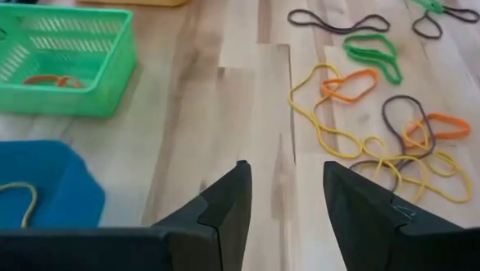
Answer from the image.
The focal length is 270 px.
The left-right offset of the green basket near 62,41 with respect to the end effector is 0.246 m to the left.
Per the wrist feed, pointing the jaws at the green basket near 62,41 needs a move up.
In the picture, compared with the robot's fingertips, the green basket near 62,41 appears higher.
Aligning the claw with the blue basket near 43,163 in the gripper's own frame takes 0.184 m to the left and 0.043 m down.
